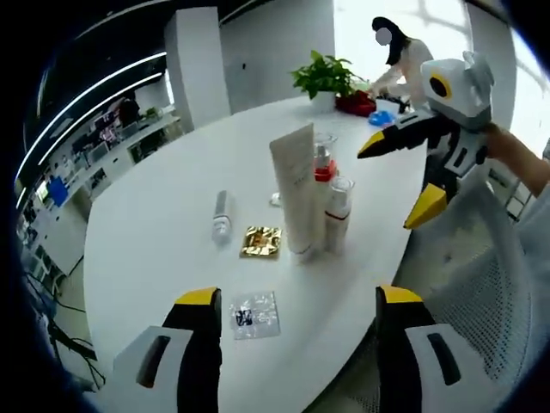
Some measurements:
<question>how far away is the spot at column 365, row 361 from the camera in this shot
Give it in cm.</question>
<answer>The depth is 15.1cm.</answer>
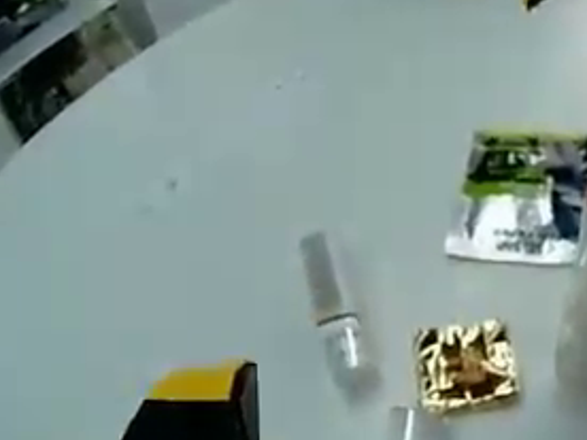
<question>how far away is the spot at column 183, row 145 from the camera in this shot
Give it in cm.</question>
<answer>The depth is 58.0cm.</answer>
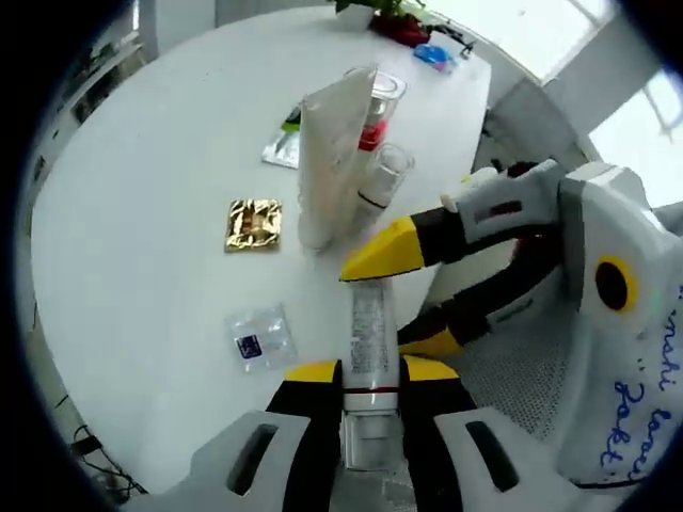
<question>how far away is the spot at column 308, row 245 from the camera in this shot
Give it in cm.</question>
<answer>The depth is 20.1cm.</answer>
